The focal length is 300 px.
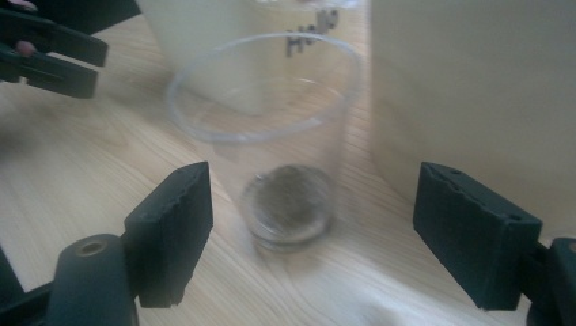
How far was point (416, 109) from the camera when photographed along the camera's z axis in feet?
0.42

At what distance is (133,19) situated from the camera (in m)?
0.47

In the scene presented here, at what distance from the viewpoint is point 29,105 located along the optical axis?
1.029 ft

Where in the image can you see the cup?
[272, 136]

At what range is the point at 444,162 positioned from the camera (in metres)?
0.14

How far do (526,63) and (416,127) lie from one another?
0.158 feet

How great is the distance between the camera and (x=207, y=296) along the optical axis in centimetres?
14.8

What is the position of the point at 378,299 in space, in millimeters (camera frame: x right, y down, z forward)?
(42, 64, 137)

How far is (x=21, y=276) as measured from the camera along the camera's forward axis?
0.17 meters

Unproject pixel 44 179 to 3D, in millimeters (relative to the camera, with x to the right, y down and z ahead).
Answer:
(-189, 13, 227)

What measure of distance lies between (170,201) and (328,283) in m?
0.10

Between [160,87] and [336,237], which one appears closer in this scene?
[336,237]

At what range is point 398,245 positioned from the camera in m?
0.15

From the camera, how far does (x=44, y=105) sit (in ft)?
1.02

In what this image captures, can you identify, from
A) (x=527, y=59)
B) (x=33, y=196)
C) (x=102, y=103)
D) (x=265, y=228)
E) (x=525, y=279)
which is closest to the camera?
(x=525, y=279)

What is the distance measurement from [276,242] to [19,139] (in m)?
0.27

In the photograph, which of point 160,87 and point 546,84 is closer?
point 546,84

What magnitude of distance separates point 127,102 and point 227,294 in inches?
9.13
